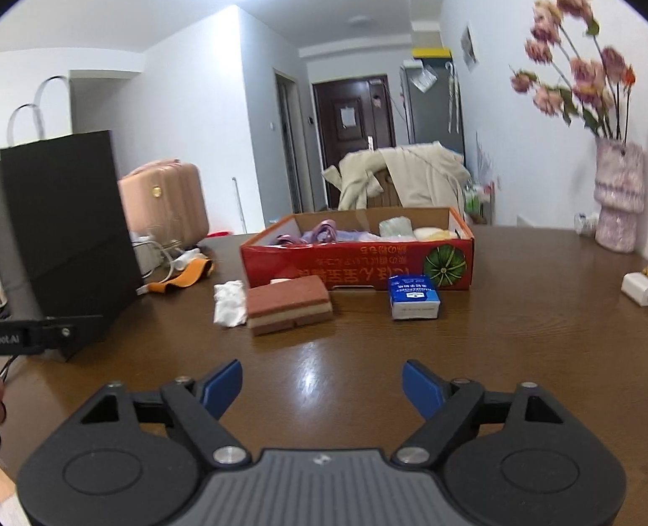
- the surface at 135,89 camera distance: 277.1 centimeters
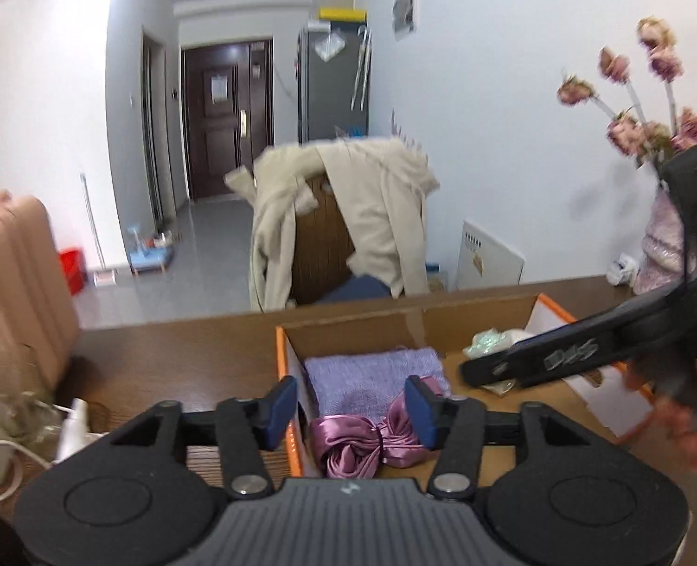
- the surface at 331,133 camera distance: 266.8 centimeters
